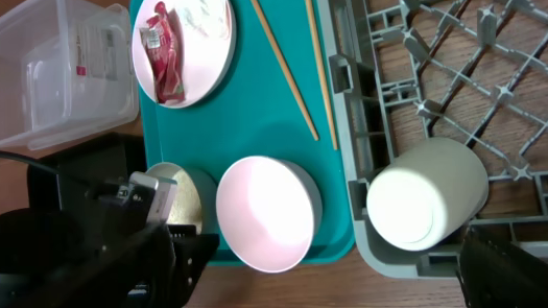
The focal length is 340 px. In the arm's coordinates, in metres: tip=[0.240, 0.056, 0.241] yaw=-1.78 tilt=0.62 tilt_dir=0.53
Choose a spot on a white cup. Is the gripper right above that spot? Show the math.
White cup: at (428, 191)
Spot straight below the gripper: (406, 177)
Gap right in the picture ~ 0.013 m
Gap up in the picture ~ -0.008 m
Picture right, in the arm's axes = (cos(yaw), sin(yaw)) = (cos(-1.78), sin(-1.78)) = (-0.208, -0.978)
Picture up, in the arm's axes = (-sin(yaw), cos(yaw)) = (0.978, -0.208)
Move = gap right * picture right + gap up * picture up = 0.013 * (-0.208, -0.978) + (-0.008) * (0.978, -0.208) = (-0.011, -0.011) m
Target = tip + move = (0.240, 0.056) + (-0.011, -0.011) = (0.229, 0.045) m
Length of the move = sqrt((-0.011)**2 + (-0.011)**2) = 0.016 m
Lined up (within 0.02 m)? 0.016 < 0.02, so yes
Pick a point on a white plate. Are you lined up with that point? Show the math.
White plate: at (208, 51)
Spot straight below the gripper: (406, 177)
Gap right in the picture ~ -0.277 m
Gap up in the picture ~ 0.126 m
Picture right, in the arm's axes = (cos(yaw), sin(yaw)) = (cos(-1.78), sin(-1.78)) = (-0.208, -0.978)
Picture up, in the arm's axes = (-sin(yaw), cos(yaw)) = (0.978, -0.208)
Move = gap right * picture right + gap up * picture up = -0.277 * (-0.208, -0.978) + 0.126 * (0.978, -0.208) = (0.181, 0.245) m
Target = tip + move = (0.240, 0.056) + (0.181, 0.245) = (0.421, 0.301) m
Length of the move = sqrt(0.181**2 + 0.245**2) = 0.305 m
Lined up (within 0.02 m)? 0.305 >= 0.02, so no
